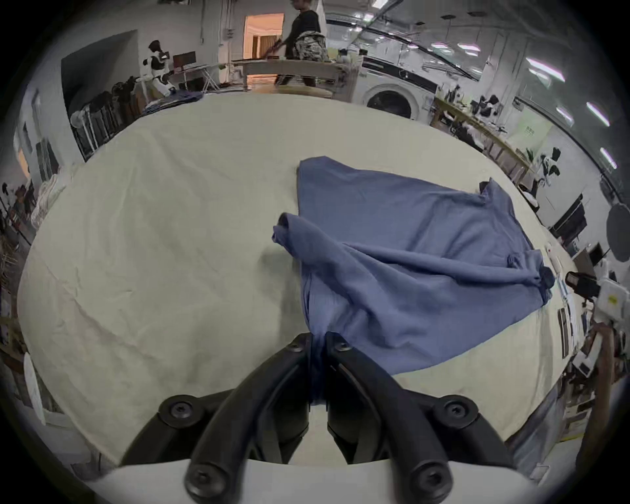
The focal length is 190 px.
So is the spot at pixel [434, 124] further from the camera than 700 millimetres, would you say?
Yes.
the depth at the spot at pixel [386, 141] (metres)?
0.424
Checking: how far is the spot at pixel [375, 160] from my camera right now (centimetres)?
34.3
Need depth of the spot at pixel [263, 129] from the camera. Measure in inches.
14.1
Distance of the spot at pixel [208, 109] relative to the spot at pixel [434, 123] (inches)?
62.8
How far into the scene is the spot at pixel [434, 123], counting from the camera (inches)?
42.8
